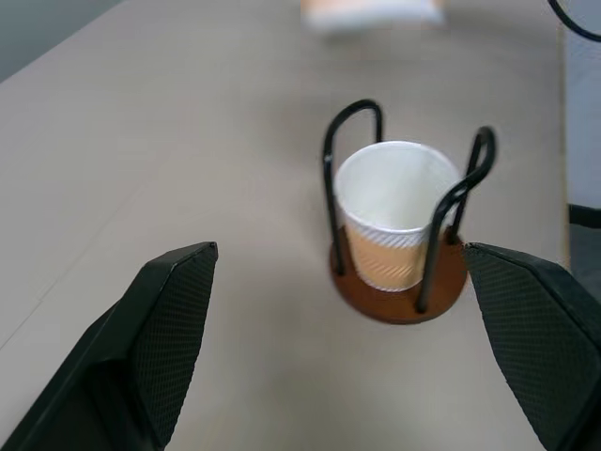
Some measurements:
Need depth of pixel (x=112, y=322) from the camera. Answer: Estimated at 6.3 centimetres.
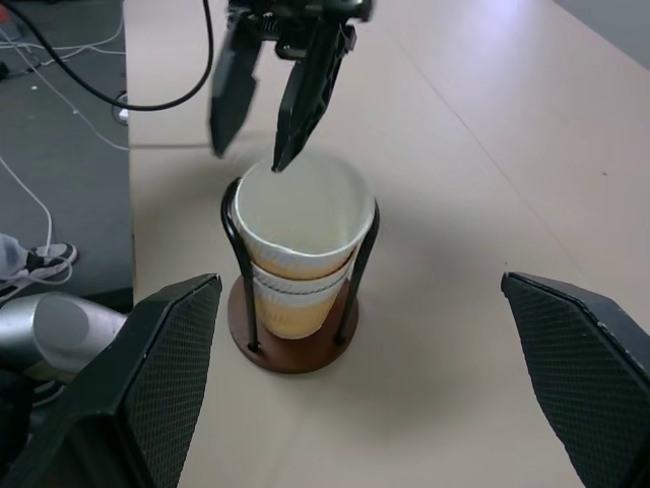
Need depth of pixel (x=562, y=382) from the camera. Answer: Estimated at 7.8 centimetres.
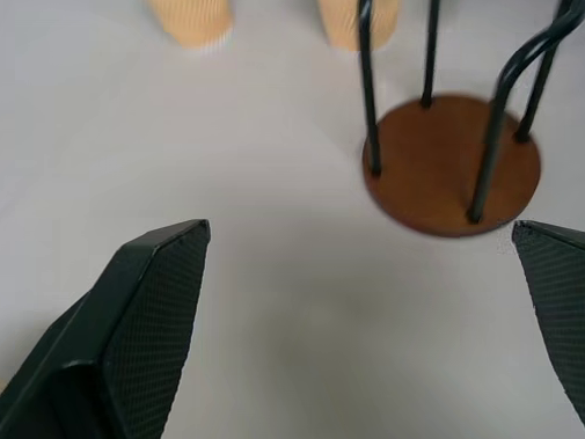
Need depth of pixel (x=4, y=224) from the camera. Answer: Estimated at 33.1 centimetres.
